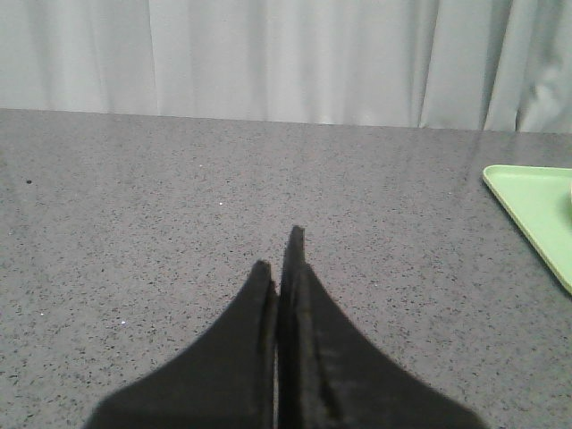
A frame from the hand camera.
[request] Estimate the distance from the camera to the surface at <197, 307>. (in mm)
[reply] It's roughly 364 mm from the lens.
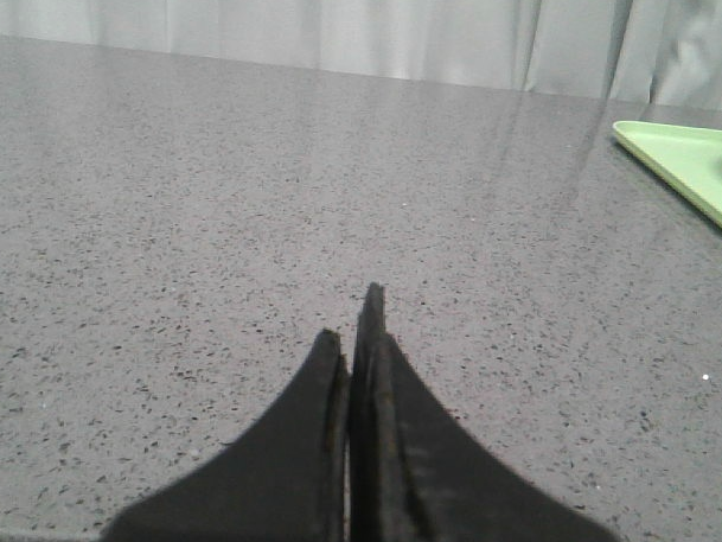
[request] Estimate the distance from the camera to the surface at <165, 382>. (in mm)
[reply] It's roughly 215 mm from the lens.
